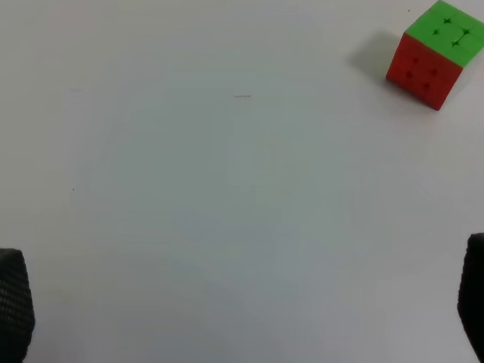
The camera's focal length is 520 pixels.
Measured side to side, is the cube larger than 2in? Yes.
